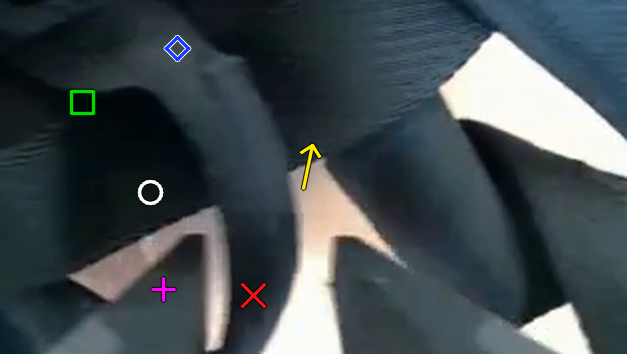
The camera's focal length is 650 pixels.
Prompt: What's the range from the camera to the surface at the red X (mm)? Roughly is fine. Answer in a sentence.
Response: In camera coordinates, the surface at the red X has a depth of 90 millimeters.

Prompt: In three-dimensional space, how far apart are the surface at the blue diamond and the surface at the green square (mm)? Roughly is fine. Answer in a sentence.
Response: The distance from the surface at the blue diamond to the surface at the green square is 20 millimeters.

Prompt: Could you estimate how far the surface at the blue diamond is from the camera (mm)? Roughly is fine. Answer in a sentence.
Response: From where the picture was taken, the surface at the blue diamond is about 82 millimeters away.

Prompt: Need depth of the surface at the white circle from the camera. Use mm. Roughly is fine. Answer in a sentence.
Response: Seen from the camera, the surface at the white circle lies at a depth of 97 millimeters.

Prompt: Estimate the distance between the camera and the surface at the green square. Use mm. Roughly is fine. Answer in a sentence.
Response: The camera's distance to the surface at the green square comes out to 91 millimeters.

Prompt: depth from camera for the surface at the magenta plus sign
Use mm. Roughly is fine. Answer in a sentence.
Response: The scene depth at the surface at the magenta plus sign is 80 millimeters.

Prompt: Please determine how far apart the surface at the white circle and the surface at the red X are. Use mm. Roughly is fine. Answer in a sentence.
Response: Between the surface at the white circle and the surface at the red X, the distance is 23 millimeters.

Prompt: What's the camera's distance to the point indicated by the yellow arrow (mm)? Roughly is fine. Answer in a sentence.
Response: The point indicated by the yellow arrow appears at a camera distance of 99 millimeters.

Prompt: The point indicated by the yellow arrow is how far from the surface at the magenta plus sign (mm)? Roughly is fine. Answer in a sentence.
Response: The real-world distance between the surface at the magenta plus sign and the point indicated by the yellow arrow is approximately 32 millimeters.

